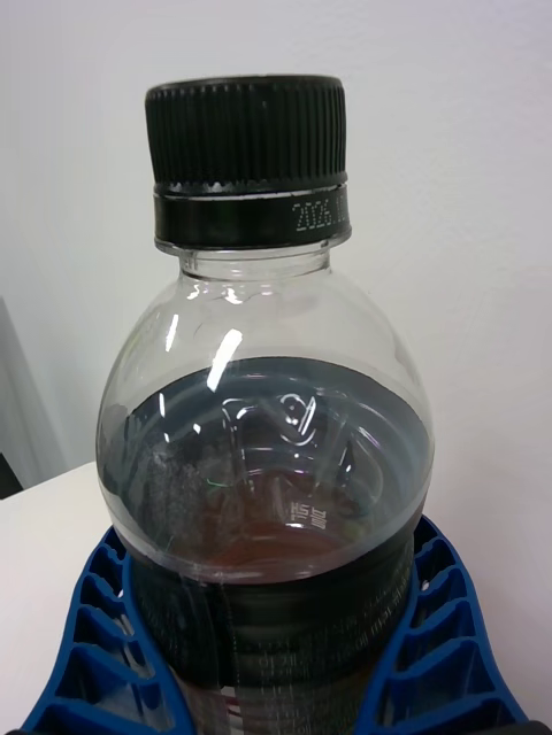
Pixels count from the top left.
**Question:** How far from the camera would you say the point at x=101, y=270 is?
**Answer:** Somewhere near 57 cm.

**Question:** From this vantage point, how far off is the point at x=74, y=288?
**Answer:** I'd estimate 68 cm.

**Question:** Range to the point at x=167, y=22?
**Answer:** I'd say 34 cm.

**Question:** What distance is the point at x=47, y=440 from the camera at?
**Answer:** Maybe 117 cm.

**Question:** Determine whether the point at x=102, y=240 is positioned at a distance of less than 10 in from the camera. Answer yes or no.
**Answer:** No.

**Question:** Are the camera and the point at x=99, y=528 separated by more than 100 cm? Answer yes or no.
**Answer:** No.

